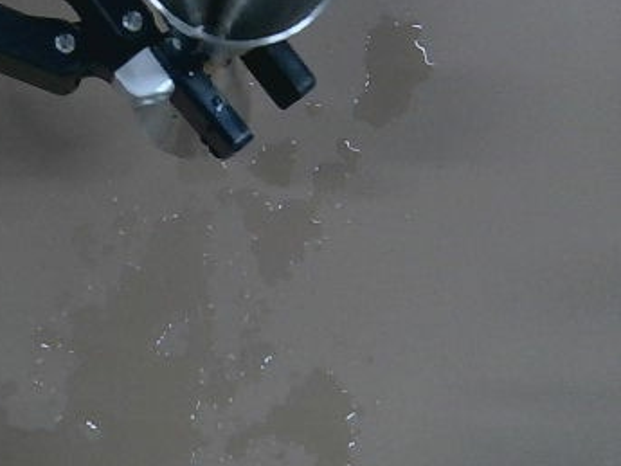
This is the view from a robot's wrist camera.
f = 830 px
spatial distance the spot at pixel <395, 393> to the spot at pixel <33, 202> (inches): 7.2
the spot at pixel <395, 393> depth estimate (inches): 14.1
Distance (the spot at pixel <116, 189>, the spot at pixel <242, 267>) (inches): 2.7
the spot at pixel <116, 189> depth from viewpoint (inches): 14.9
